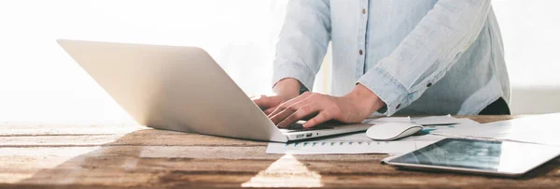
Report the depth value at the laptop seen at x=183, y=93. 4.7ft
Has the tablet screen got more than 8ft of space between it and the camera? (yes/no) No
What's the distance to the point at x=339, y=61 from the camera position? 6.6ft
Looking at this photo, would you say the point at x=339, y=22 is nearer to the camera than the point at x=159, y=51? (yes/no) No
What distance is there between the laptop seen at x=183, y=93 and the tablet screen seen at x=457, y=154? 1.4ft
How far back from the lens is the point at x=189, y=91? 4.6ft
